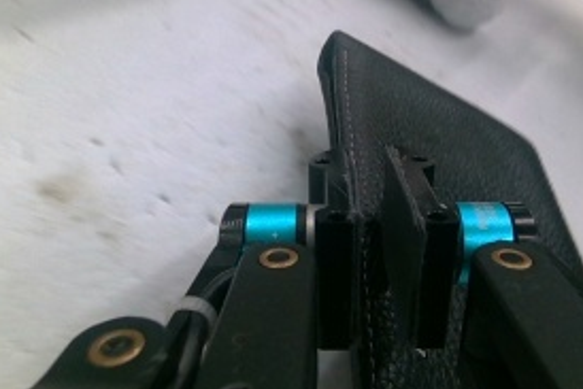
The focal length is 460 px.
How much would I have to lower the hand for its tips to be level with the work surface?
1.1 inches.

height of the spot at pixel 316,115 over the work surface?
0.0 inches.

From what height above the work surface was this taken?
4.4 inches.

